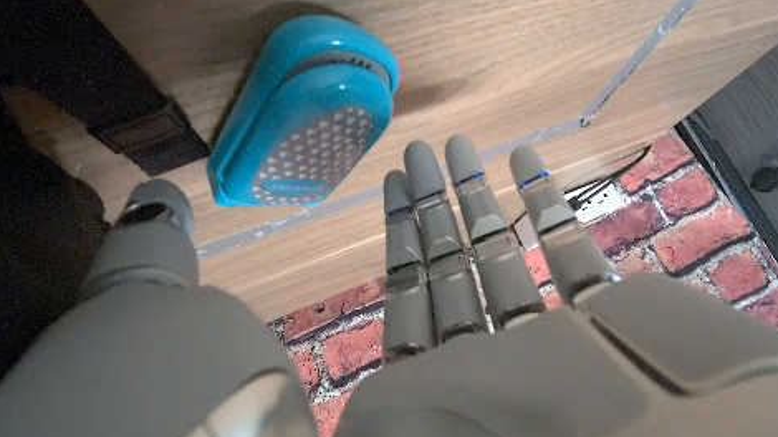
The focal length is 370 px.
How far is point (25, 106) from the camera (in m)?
0.114
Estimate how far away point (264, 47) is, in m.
0.121
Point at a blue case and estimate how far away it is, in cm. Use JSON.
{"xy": [310, 115], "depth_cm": 12.5}
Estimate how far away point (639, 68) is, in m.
0.271
